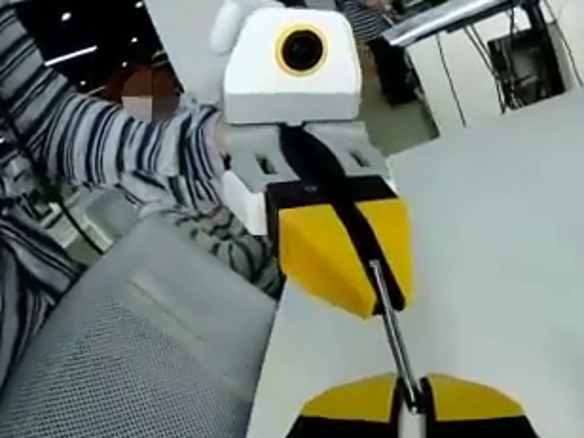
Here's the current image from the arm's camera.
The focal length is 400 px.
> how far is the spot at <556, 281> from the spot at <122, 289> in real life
~13.7 inches
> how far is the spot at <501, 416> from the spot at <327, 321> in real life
~10.9 inches
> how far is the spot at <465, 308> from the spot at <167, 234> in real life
~11.3 inches
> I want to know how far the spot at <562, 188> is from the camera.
~12.6 inches
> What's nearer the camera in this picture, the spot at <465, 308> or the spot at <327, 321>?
the spot at <465, 308>
